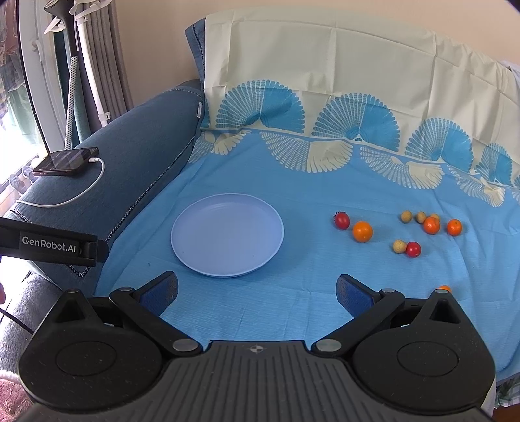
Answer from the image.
Q1. How much is the width of the empty pale blue plate near (227,234)?
A1. 19.2 centimeters, roughly.

Q2. From the camera's point of view, is the red tomato near (342,220) or the patterned cloth near (325,156) farther away?
A2. It's the patterned cloth.

Q3. Depth to the empty pale blue plate near (227,234), please.
A3. The camera is 42.3 centimeters from the empty pale blue plate near (227,234).

Q4. How far is it from the empty pale blue plate near (227,234) over to the red tomato near (342,220)?
A4. Looks like 20.8 centimeters.

